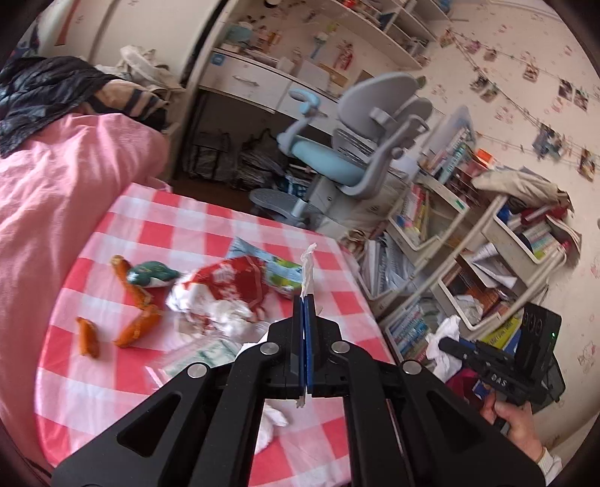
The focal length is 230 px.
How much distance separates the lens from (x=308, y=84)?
97.3 centimetres

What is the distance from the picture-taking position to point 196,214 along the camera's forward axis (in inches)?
16.12

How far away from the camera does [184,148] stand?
45.71 inches

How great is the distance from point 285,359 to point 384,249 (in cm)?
107.2

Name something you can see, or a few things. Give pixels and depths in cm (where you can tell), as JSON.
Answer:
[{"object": "green wrapper", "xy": [150, 275], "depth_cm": 22.9}, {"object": "pink duvet", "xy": [56, 195]}, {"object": "checked table", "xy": [94, 393]}, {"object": "thin white tissue", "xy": [308, 270], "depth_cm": 13.1}]

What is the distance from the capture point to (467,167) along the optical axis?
0.80 metres

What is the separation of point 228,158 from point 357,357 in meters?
1.48

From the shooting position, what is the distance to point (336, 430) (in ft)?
0.70

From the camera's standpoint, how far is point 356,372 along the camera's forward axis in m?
0.06

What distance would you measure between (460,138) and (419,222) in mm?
442

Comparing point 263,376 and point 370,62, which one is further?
point 370,62

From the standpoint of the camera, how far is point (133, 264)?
0.864 ft

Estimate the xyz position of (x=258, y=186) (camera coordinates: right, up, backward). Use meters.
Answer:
(-0.264, 0.383, -1.498)

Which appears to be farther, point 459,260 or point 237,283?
point 459,260

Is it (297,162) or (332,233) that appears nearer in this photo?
(332,233)

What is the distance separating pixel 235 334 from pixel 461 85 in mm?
1647

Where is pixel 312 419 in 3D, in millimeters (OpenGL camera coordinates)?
(17, -213, -220)

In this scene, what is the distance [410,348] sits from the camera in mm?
834
